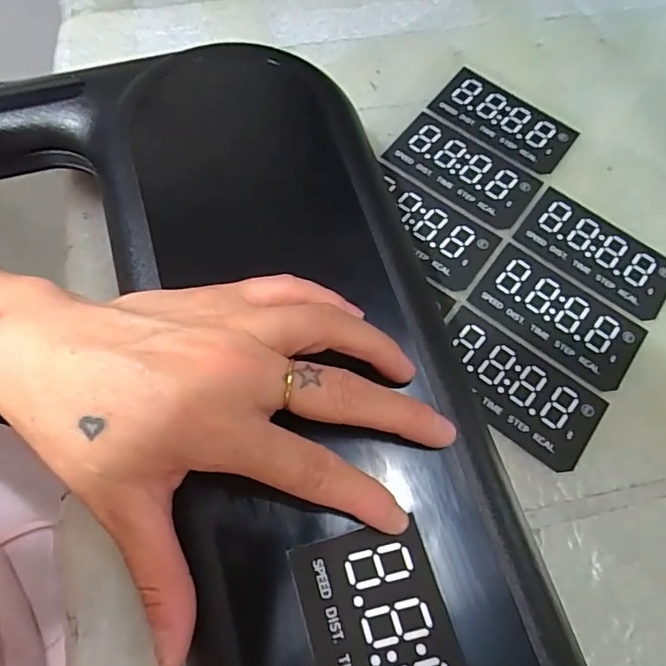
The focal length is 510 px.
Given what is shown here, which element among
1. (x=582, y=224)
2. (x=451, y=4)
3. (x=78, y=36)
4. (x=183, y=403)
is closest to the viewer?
(x=183, y=403)

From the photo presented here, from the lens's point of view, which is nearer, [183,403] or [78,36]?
[183,403]

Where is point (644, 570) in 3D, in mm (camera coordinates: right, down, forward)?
(147, 112, 241)

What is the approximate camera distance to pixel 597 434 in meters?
0.26

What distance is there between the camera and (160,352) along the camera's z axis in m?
0.18

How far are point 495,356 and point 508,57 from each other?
0.767ft

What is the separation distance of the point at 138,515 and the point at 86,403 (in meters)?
0.04

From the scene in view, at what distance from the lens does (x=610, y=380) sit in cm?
27.5

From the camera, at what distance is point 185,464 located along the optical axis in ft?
0.56

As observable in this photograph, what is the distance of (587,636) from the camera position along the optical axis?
0.752 feet

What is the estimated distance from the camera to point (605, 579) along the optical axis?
23.8cm

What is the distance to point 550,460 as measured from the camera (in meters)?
0.26

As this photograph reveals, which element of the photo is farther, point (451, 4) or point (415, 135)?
point (451, 4)

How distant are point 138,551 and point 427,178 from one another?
25.6cm

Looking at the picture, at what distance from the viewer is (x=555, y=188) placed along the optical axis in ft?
1.06

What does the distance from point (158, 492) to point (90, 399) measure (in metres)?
0.04

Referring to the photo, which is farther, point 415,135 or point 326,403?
point 415,135

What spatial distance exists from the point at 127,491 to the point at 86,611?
3.44 inches

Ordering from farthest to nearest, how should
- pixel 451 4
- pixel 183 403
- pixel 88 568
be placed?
pixel 451 4, pixel 88 568, pixel 183 403

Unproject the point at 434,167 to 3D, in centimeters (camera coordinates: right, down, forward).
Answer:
(6.4, -10.5, 32.6)

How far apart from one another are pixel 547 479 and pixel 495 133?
0.22 metres

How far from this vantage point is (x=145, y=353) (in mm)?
177

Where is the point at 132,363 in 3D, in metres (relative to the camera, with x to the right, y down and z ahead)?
(-0.068, 0.010, 0.173)
